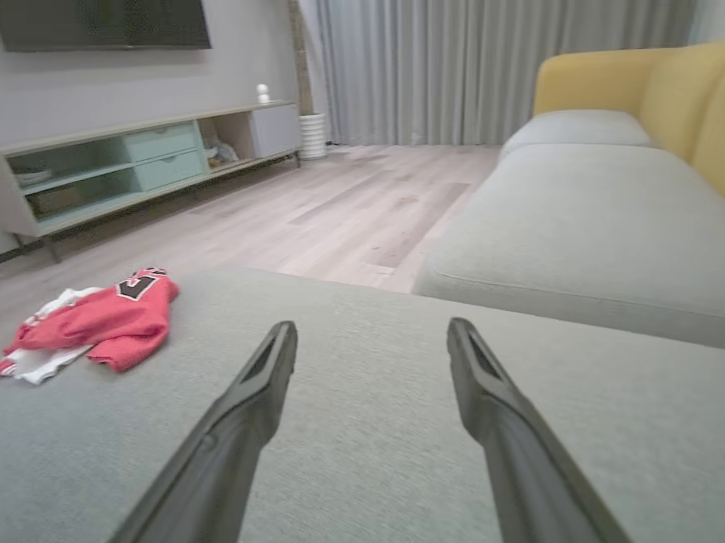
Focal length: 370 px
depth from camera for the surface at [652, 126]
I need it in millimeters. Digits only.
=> 1738
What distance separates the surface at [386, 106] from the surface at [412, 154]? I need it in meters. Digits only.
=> 0.779
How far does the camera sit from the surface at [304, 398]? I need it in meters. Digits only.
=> 0.306
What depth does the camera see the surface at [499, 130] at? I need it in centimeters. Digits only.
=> 342.4
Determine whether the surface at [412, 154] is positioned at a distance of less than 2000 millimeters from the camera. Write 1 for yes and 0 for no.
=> 0
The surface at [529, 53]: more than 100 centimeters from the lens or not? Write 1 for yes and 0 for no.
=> 1
